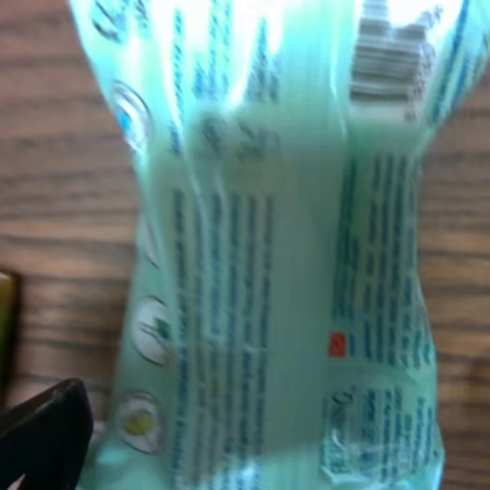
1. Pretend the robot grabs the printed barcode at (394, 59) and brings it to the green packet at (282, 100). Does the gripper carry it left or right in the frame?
left
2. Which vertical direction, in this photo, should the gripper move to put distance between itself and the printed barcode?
down
